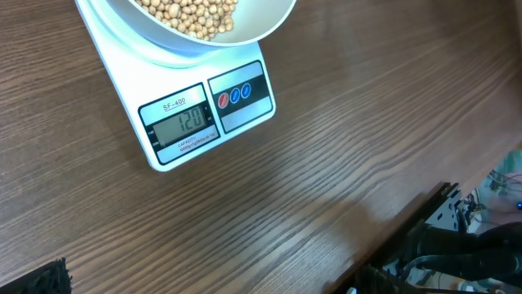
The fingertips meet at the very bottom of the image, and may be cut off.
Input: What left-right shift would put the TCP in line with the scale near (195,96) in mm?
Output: 22 millimeters to the left.
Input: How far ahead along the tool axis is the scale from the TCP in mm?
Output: Looks like 213 millimeters.
